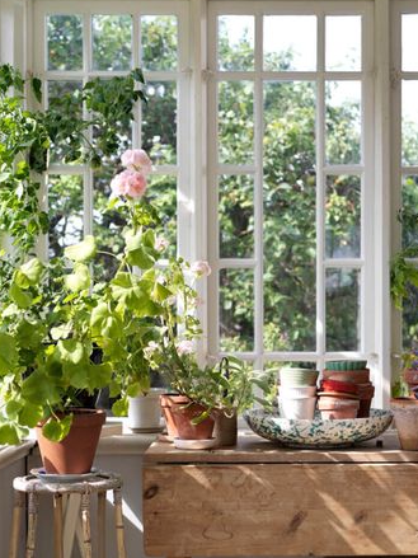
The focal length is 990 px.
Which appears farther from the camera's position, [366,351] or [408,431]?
[366,351]

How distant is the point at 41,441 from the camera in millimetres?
2584

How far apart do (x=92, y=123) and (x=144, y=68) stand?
0.36 metres

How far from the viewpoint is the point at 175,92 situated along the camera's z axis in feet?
11.5

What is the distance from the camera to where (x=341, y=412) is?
282 centimetres

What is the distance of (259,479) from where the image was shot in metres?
2.67

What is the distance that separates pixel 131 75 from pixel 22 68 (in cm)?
40

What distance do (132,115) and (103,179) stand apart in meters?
0.24

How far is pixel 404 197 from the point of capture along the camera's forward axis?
3.46 meters

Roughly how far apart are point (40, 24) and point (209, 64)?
59 cm

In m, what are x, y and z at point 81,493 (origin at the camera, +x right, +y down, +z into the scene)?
(-0.33, 0.55, 2.53)

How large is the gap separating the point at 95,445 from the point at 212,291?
942mm

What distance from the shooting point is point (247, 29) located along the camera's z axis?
3508 millimetres

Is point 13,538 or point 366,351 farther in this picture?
point 366,351

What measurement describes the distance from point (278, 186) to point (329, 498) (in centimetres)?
122

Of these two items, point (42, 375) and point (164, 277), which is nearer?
point (42, 375)

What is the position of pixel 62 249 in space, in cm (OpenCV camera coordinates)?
(-50, -10, 344)

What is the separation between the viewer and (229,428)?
2.86m

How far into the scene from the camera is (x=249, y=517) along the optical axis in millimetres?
2662

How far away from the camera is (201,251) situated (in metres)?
3.38

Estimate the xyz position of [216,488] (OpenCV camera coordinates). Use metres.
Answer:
(0.02, 0.57, 2.67)
